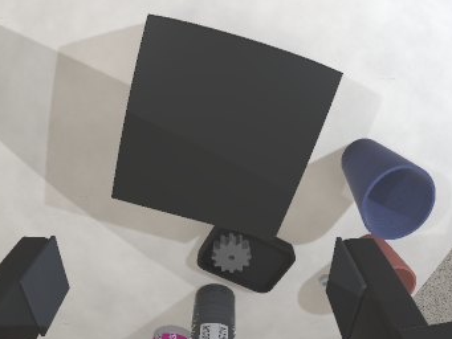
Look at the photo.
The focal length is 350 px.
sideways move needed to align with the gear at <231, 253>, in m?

About 0.022 meters right.

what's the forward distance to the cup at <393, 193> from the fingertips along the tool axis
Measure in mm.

Roughly 196 millimeters.

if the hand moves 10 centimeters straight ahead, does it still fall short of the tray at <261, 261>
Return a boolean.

true

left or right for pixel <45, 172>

The answer is left.

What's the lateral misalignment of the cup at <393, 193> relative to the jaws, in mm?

For the cup at <393, 193>: 181 millimeters right.

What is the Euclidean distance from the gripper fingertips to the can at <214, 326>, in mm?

Roughly 275 millimeters.

